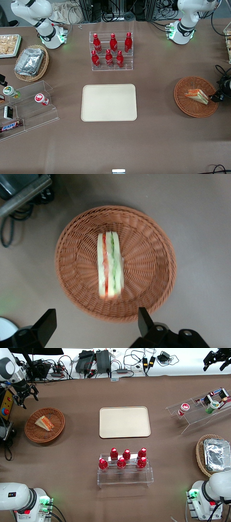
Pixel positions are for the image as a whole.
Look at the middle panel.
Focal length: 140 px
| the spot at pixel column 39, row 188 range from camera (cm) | 28.0 |
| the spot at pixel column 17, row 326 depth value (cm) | 51.7 |
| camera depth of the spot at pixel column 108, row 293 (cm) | 26.5 |
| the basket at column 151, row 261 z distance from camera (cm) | 35.2 |
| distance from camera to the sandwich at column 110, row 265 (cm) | 28.9 |
